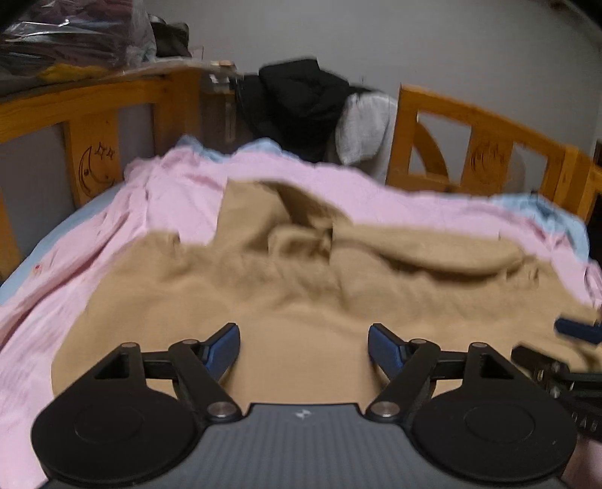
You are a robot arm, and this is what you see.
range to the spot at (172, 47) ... 44 centimetres
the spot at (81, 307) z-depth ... 18 centimetres
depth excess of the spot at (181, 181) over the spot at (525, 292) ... 17 centimetres
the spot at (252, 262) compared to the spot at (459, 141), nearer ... the spot at (252, 262)
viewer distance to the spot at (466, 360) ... 8 centimetres
